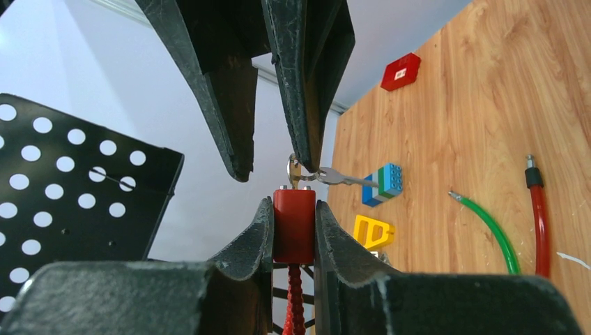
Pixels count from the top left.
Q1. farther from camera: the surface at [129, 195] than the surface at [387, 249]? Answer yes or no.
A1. no

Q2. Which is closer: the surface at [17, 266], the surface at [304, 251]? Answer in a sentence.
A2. Out of the surface at [17, 266] and the surface at [304, 251], closest to the camera is the surface at [304, 251].

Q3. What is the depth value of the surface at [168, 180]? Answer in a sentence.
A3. The distance between the camera and the surface at [168, 180] comes out to 46.9 centimeters.

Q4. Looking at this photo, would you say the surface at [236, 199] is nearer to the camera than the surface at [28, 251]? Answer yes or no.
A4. no

